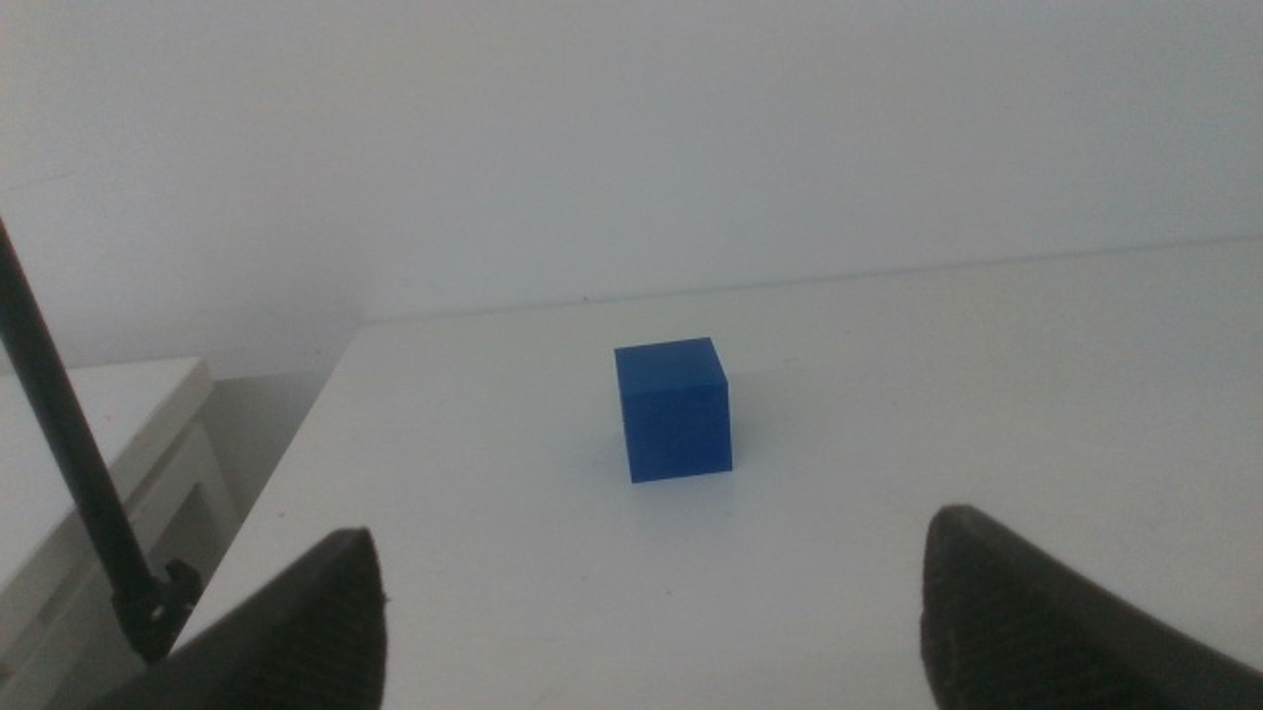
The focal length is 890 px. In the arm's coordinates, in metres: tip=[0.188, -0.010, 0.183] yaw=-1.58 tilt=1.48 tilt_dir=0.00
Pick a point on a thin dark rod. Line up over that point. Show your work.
Thin dark rod: at (72, 444)
Where the gripper would land: below the image
Error right in the image ≈ -0.267 m
Error up in the image ≈ 0.254 m
Image right, in the arm's axes = (cos(yaw), sin(yaw)) = (cos(-1.58), sin(-1.58)) = (-0.009, -1.000)
Image up, in the arm's axes = (-sin(yaw), cos(yaw)) = (1.000, -0.009)
Move = error right × image right + error up × image up = -0.267 × (-0.009, -1.000) + 0.254 × (1.000, -0.009) = (0.256, 0.265) m
Target = tip + move = (0.188, -0.010) + (0.256, 0.265) = (0.444, 0.255) m
Length of the move = √(0.256² + 0.265²) = 0.368 m
Lined up already (within 0.02 m)? 0.368 ≥ 0.02, so no
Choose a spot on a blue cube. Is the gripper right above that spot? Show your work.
Blue cube: at (673, 409)
Where the gripper would land: below the image
Error right in the image ≈ 0.006 m
Error up in the image ≈ 0.270 m
Image right, in the arm's axes = (cos(yaw), sin(yaw)) = (cos(-1.58), sin(-1.58)) = (-0.009, -1.000)
Image up, in the arm's axes = (-sin(yaw), cos(yaw)) = (1.000, -0.009)
Move = error right × image right + error up × image up = 0.006 × (-0.009, -1.000) + 0.270 × (1.000, -0.009) = (0.270, -0.008) m
Target = tip + move = (0.188, -0.010) + (0.270, -0.008) = (0.458, -0.018) m
Length of the move = √(0.270² + (-0.008)²) = 0.270 m
Lined up (within 0.02 m)? 0.270 ≥ 0.02, so no
